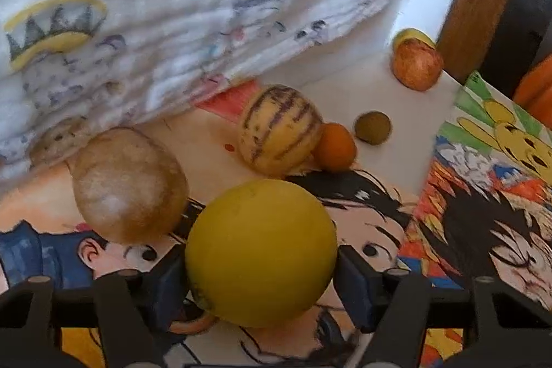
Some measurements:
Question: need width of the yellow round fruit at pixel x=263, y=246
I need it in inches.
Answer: 1.9 inches.

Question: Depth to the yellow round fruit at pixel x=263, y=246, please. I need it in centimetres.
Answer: 11.7 centimetres.

